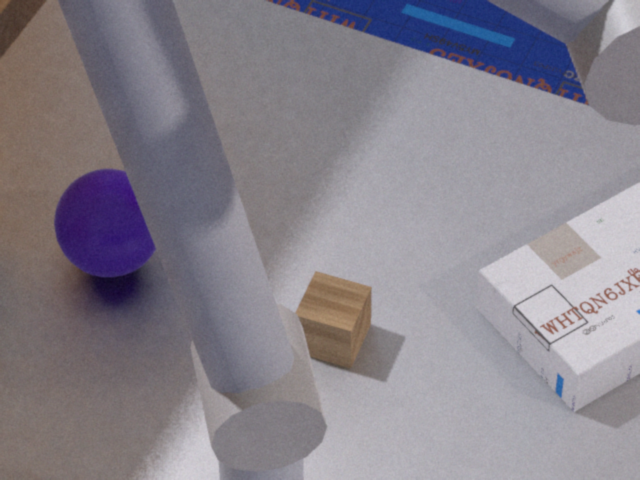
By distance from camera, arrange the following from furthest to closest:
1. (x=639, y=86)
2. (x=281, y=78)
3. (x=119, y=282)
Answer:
(x=281, y=78), (x=119, y=282), (x=639, y=86)

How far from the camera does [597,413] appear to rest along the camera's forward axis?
1383 mm

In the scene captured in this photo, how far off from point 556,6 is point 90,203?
0.563m

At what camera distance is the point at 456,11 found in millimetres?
2733

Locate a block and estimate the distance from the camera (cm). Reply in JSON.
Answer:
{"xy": [335, 318], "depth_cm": 138.5}

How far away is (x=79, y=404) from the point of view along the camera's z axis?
1.390 metres

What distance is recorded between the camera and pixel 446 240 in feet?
4.825

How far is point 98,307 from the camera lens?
1438 mm

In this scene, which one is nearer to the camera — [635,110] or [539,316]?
[635,110]

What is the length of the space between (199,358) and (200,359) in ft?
0.122

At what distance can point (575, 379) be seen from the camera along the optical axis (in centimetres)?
136.2

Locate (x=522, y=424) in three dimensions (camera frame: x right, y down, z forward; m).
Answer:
(0.119, 0.109, 1.379)

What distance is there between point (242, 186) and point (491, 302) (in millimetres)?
191

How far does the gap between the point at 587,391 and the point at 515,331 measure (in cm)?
5.9

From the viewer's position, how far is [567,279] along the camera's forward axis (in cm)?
140.2

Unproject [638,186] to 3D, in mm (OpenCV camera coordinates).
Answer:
(197, -33, 1449)

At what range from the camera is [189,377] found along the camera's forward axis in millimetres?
1402

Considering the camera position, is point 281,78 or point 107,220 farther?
point 281,78
